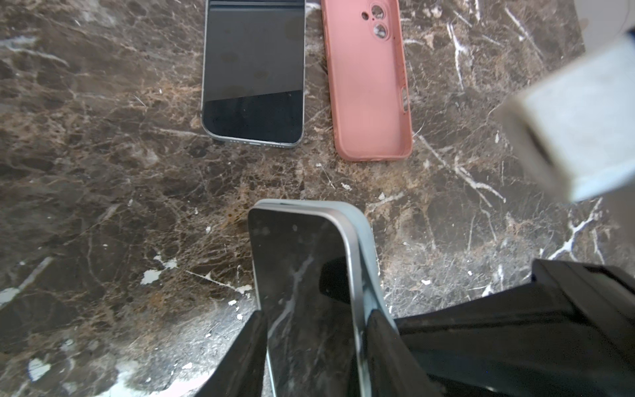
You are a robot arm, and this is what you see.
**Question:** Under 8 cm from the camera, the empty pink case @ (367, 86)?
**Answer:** No

